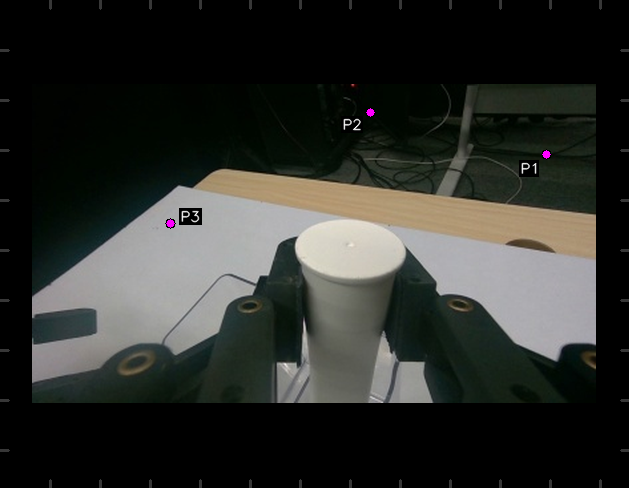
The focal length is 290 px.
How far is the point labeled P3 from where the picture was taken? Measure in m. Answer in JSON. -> {"value_m": 0.45}
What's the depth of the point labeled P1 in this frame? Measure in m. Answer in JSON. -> {"value_m": 1.27}
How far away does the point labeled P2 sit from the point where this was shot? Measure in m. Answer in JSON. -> {"value_m": 1.61}
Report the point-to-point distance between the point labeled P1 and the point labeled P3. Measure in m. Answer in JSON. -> {"value_m": 1.54}
